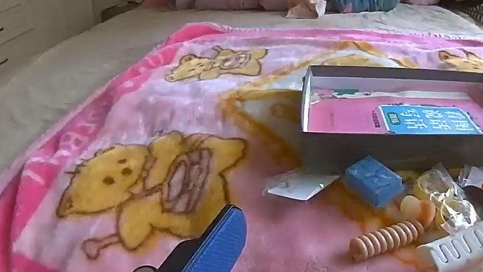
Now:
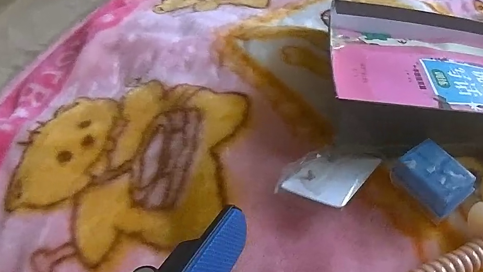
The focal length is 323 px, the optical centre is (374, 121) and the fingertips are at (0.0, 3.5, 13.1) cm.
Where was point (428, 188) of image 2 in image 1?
[366, 186]
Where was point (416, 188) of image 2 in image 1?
[360, 188]
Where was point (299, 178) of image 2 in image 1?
[279, 186]
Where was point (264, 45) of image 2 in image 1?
[257, 104]
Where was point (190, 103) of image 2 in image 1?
[203, 145]
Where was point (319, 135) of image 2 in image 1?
[295, 162]
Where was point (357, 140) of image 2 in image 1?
[319, 162]
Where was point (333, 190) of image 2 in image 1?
[302, 191]
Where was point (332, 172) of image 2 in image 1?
[302, 182]
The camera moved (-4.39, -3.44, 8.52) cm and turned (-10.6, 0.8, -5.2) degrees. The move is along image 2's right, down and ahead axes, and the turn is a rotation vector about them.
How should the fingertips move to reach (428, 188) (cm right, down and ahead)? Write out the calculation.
In image 1: (366, 186)
Lens distortion: small
Corrected for the turn = (366, 186) rotated by (10.6, -0.8, 5.2) degrees = (359, 124)
Disparity in x = 359 - 428 = -69 px
Pixels from centre = 359 - 374 = -15 px
Depth = (focal length * move right - pixels from centre * move ahead) / disparity = (323 * (-4.39) - (-15) * 8.52) / (-69) = (-1417.97 - (-127.8)) / (-69) = -1290.17 / (-69) = 18.7 cm
Right of the camera = (x - centre x) * depth / focal length = (428 - 374) * 18.7 / 323 = 3.1 cm
Down from the camera = (y - centre y) * depth / focal length = (188 - 121) * 18.7 / 323 = 3.9 cm
Offset = (right, down, depth) - fingertips = (3.1, 3.9, 18.7) - (0.0, 3.5, 13.1) = (3.1, 0.4, 5.6) cm
Is that point where the fingertips would close? no
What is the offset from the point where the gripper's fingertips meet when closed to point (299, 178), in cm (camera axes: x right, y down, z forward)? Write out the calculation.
In image 1: (279, 186)
Lens distortion: small
Corrected for the turn = (279, 186) rotated by (10.6, -0.8, 5.2) degrees = (273, 117)
Disparity in y = 117 - 178 = -61 px
Pixels from centre = 117 - 121 = -4 px
Depth = (focal length * move down - pixels from centre * move ahead) / disparity = (323 * (-3.44) - (-4) * 8.52) / (-61) = (-1111.12 - (-34.08)) / (-61) = -1077.04 / (-61) = 17.7 cm
Right of the camera ≈ -4.3 cm
Down from the camera ≈ 3.2 cm
Offset = (right, down, depth) - fingertips = (-4.3, 3.2, 17.7) - (0.0, 3.5, 13.1) = (-4.3, -0.3, 4.6) cm
Is that point where the fingertips would close? no
